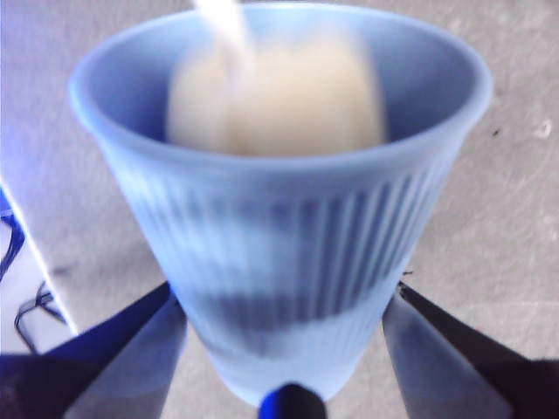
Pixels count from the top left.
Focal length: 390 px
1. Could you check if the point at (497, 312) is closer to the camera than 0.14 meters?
no
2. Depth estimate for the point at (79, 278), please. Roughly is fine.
about 0.17 meters
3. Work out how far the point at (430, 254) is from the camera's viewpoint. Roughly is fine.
about 0.26 meters
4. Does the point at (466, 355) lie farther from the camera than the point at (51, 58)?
no
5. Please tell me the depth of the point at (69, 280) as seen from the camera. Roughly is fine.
about 0.17 meters
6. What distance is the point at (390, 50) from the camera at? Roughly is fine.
about 0.11 meters
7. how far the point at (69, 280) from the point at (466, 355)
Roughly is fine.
about 0.16 meters
